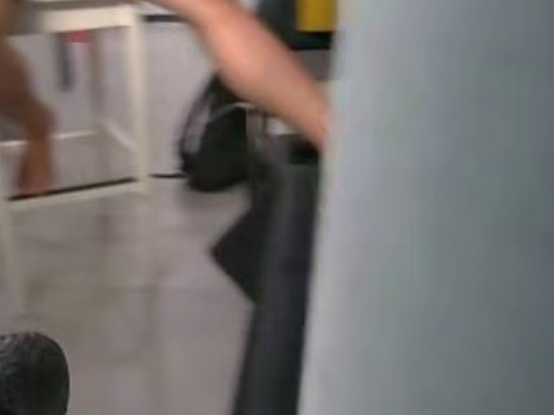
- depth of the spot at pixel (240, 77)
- Approximately 101.8 centimetres.
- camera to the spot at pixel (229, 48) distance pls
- Approximately 101.3 centimetres.
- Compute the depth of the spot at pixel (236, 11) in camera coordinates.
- Approximately 101.9 centimetres.
